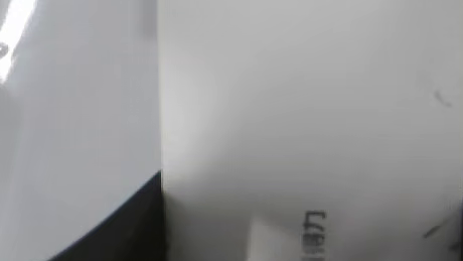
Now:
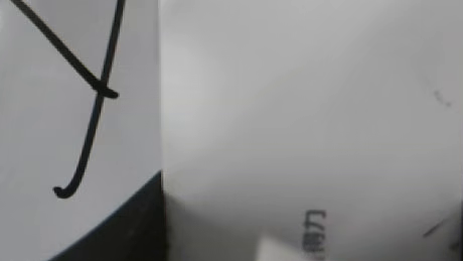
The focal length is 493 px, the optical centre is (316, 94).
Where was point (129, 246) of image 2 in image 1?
on the gripper
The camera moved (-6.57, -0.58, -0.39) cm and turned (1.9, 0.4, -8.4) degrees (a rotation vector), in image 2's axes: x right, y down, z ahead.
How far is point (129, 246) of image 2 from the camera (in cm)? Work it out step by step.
In image 1: it moves with the camera, so can't triangulate
Estimated depth ≈ 8.3 cm
